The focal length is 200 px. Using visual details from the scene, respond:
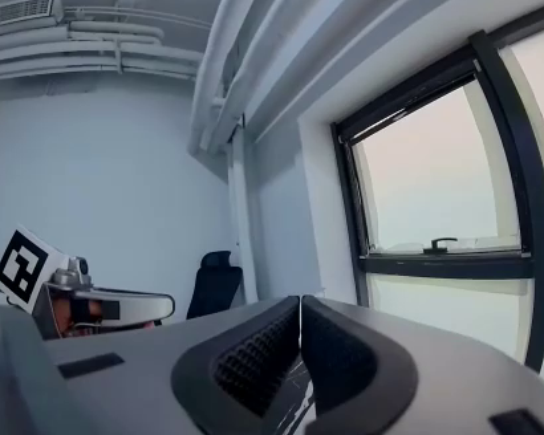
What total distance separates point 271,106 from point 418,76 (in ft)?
3.11

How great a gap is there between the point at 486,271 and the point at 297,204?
38.76 inches

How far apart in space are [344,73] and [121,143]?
1941 mm

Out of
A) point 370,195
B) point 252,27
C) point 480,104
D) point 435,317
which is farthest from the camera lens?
point 252,27

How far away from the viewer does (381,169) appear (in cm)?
99.7

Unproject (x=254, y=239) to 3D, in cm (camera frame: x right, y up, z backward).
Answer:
(-15.2, -18.5, -170.3)

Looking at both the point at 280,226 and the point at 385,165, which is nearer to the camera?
the point at 385,165

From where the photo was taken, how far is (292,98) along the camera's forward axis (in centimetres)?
112.3

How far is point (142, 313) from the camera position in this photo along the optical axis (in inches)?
6.88

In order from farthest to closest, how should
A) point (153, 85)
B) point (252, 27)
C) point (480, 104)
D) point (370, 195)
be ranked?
point (153, 85), point (252, 27), point (370, 195), point (480, 104)

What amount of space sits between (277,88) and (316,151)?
0.48 metres

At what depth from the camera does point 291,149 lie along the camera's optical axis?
1.18 metres

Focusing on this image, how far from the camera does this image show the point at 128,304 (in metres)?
0.17

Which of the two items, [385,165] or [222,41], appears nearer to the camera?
[222,41]

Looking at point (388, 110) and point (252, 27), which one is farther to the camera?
point (252, 27)

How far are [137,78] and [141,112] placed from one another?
422 mm

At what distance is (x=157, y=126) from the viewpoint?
5.786 ft

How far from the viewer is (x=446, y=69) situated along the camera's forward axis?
51.0 centimetres

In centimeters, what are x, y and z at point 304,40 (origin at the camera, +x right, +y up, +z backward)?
(12.5, 83.0, -73.5)

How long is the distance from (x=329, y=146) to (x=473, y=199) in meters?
0.83

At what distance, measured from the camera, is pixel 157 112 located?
1765 mm

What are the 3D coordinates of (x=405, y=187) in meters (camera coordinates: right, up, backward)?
(0.678, 0.148, -0.880)

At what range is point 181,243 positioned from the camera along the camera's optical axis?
1788 mm
